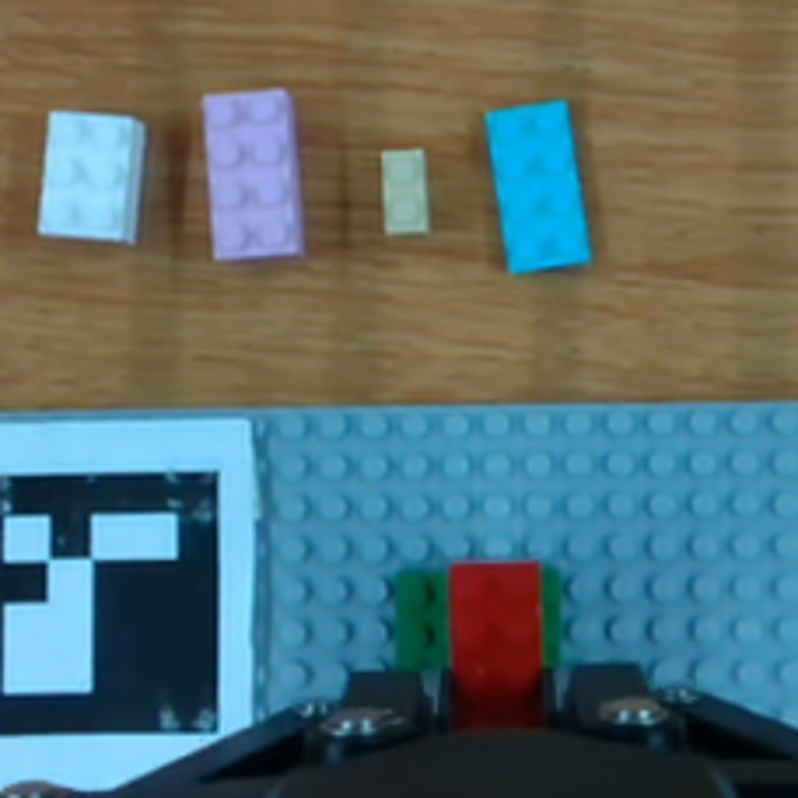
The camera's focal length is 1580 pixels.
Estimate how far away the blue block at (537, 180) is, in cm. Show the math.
Physical size ≈ 3.2 cm
Edge pixels: (525, 105), (551, 267)
Apparent size = √((551 − 525)² + (267 − 105)²) = 164 px
Depth = focal length × physical size / apparent size = 1580 × 3.2 / 164 = 30.8 cm
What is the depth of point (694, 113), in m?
0.312
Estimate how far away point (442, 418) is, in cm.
31.0
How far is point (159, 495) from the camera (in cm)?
30.9
